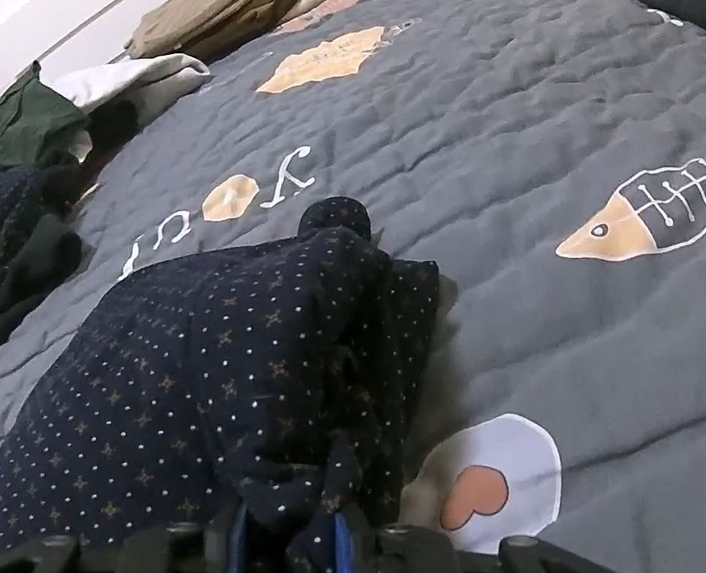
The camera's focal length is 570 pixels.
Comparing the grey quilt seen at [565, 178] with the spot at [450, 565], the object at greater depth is the grey quilt seen at [565, 178].
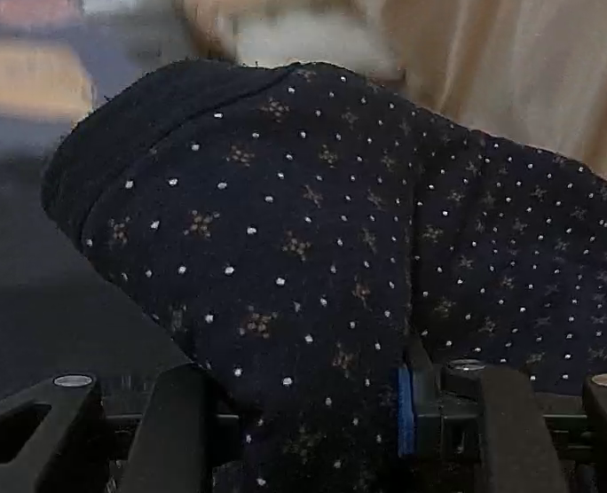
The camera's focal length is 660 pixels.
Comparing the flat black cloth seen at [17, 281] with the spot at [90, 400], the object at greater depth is the flat black cloth seen at [17, 281].
